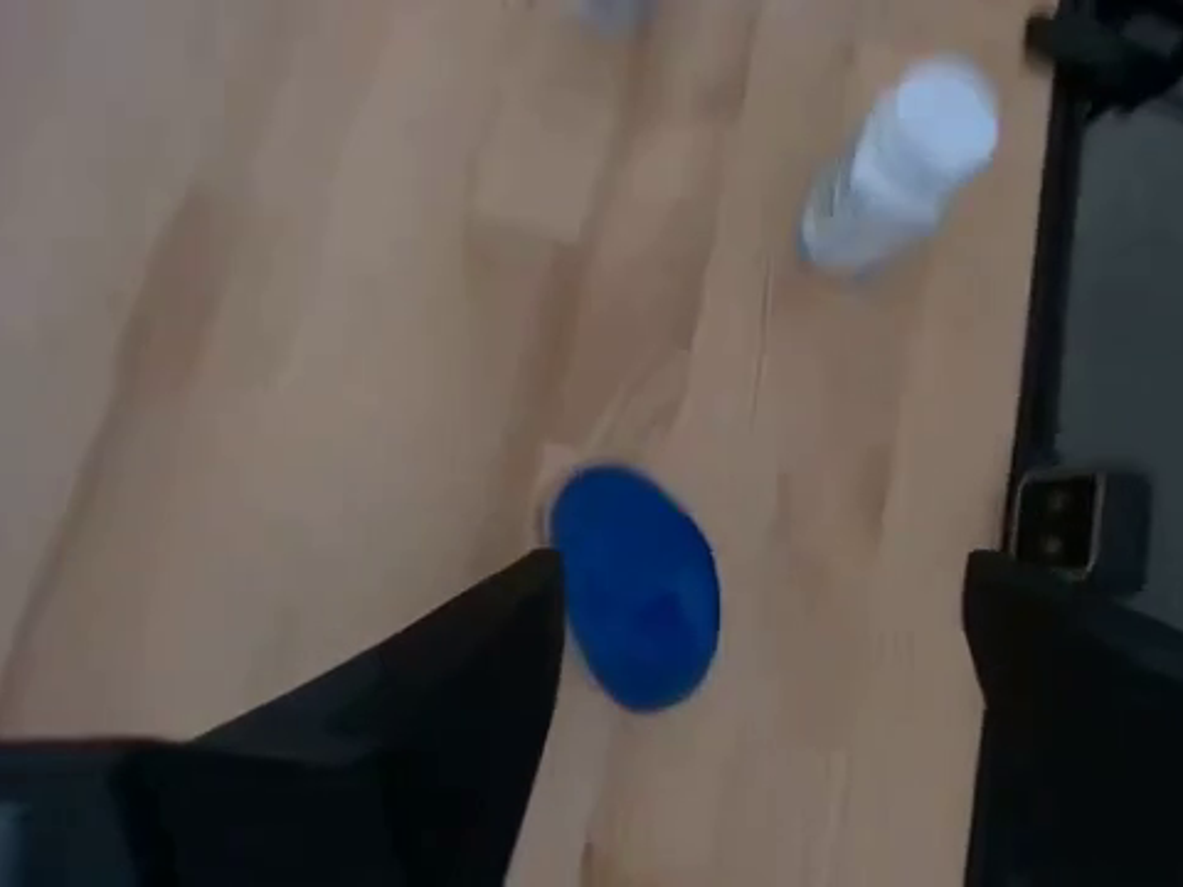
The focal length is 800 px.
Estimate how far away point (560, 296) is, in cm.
30.7
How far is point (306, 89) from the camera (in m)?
0.292
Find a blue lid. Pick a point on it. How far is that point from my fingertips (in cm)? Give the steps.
Where the fingertips would meet: at (776, 589), depth ≈ 11.0 cm
Blue lid: at (637, 587), depth ≈ 21.1 cm
Ahead = object depth − fingertip depth = 21.1 − 11.0 = 10.1 cm
Right of the fingertips ≈ -2.7 cm
Down from the fingertips ≈ 1.7 cm
Distance = √(ahead² + right² + down²) = √(10.1² + (-2.7)² + 1.7²) = 10.6 cm
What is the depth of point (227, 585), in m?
0.260
